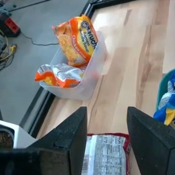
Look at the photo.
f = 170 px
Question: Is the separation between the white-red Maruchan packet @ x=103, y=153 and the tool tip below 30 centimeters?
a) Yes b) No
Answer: a

